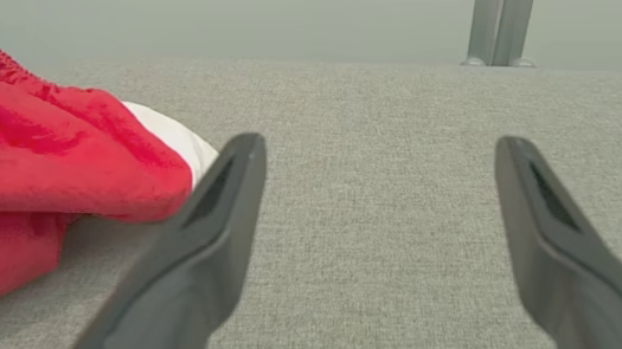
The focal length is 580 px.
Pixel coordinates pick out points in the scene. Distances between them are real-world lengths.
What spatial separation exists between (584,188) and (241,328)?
196 millimetres

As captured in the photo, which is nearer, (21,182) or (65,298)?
(21,182)

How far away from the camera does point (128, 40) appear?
778mm

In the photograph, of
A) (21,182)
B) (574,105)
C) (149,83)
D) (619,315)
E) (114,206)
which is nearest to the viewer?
(619,315)

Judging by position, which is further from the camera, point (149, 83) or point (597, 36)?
point (597, 36)

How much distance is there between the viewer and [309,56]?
2.544 feet

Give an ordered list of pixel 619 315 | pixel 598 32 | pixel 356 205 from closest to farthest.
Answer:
pixel 619 315 → pixel 356 205 → pixel 598 32

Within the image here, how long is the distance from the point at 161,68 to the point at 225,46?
0.335 metres

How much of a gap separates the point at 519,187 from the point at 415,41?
697mm

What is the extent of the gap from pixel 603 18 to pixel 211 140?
0.604 metres

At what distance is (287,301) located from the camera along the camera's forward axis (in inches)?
10.00

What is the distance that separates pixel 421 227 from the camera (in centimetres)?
28.6

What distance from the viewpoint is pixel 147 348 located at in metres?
0.071

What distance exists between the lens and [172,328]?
0.074 m

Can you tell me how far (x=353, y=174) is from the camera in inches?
12.70

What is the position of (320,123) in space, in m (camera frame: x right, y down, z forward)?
(0.007, -0.033, 0.367)

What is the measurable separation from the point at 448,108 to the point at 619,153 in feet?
0.363

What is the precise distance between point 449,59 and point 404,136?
17.72 inches

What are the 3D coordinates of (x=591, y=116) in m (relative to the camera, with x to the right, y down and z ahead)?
(0.190, -0.039, 0.372)

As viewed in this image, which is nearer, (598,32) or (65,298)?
(65,298)

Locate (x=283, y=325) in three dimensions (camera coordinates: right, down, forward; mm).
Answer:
(-10, 62, 245)

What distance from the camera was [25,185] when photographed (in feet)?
0.734

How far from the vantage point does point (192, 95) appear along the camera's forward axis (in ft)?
1.341
